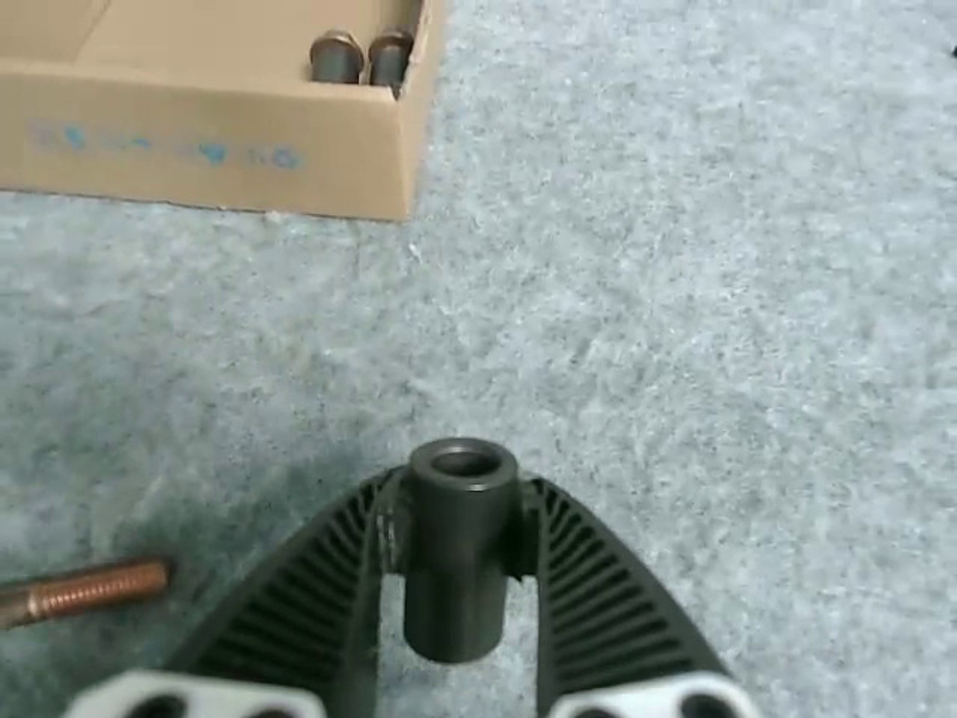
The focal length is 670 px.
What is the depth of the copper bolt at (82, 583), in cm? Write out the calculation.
Real size: about 1.0 cm
Edge pixels: (79, 569), (88, 610)
Size in the image = sqrt((88 - 79)^2 + (610 - 569)^2) = 42 px
Depth = focal length * real size / size in the image = 670 * 1.0 / 42 = 16.0 cm
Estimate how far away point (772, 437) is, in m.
0.195
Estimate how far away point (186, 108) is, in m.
0.201
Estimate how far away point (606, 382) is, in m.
0.204
